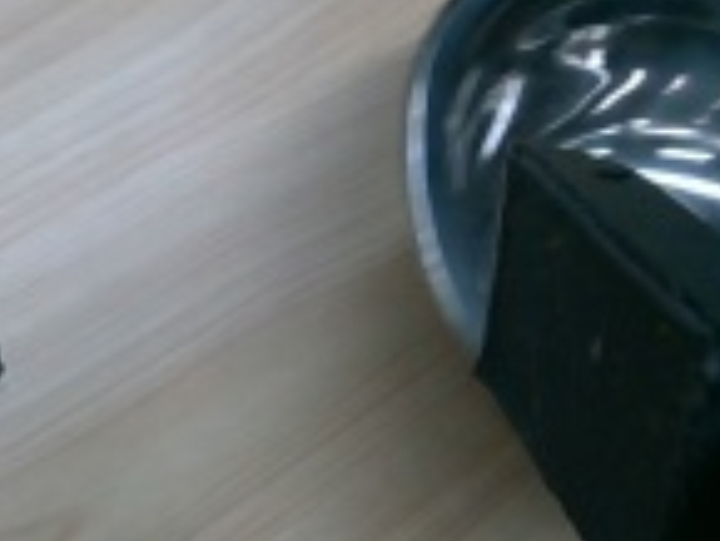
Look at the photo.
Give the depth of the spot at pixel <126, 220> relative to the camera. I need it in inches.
Approximately 8.4 inches.
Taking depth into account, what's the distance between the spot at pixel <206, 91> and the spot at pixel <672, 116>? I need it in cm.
Approximately 9.6 centimetres.
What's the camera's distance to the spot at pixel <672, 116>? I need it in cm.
Approximately 23.0 centimetres.
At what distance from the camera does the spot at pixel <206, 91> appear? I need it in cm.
Approximately 23.2 centimetres.
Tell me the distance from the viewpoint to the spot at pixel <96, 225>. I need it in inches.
Approximately 8.3 inches.
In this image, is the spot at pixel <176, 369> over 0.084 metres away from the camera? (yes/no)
Yes.
